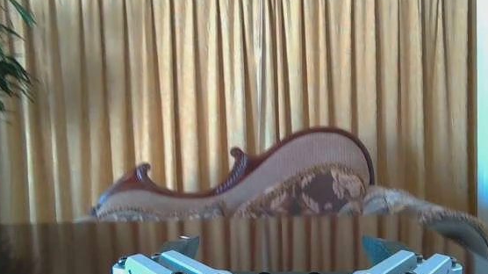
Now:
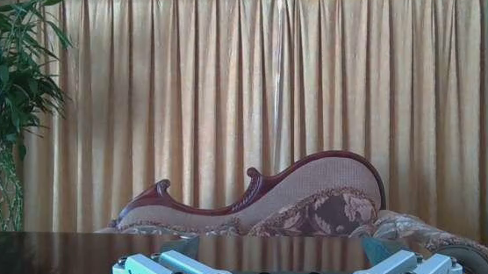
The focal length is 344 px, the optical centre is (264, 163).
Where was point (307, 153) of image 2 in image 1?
[293, 130]
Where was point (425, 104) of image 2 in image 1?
[412, 76]
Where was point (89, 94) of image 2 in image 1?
[60, 76]
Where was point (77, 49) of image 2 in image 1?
[43, 27]
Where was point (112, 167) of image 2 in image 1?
[90, 152]
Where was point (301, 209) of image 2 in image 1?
[288, 188]
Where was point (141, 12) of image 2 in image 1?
out of view
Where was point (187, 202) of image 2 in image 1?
[170, 186]
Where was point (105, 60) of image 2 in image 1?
[75, 38]
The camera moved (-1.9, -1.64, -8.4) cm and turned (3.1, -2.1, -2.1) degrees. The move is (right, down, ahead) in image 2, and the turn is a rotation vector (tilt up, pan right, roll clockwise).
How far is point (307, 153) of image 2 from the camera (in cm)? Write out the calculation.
Same point in image 1: (293, 130)
Lens distortion: small
With the camera's turn undone = (293, 130) rotated by (-3.1, 2.1, 2.1) degrees = (306, 150)
Parallax in y = 150 - 153 = -3 px, too small to triangulate
Estimated depth ≈ 265.5 cm
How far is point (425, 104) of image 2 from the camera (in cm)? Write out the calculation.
Same point in image 1: (412, 76)
Lens distortion: small
With the camera's turn undone = (412, 76) rotated by (-3.1, 2.1, 2.1) degrees = (428, 100)
Parallax in y = 100 - 104 = -4 px, too small to triangulate
Estimated depth ≈ 263.1 cm
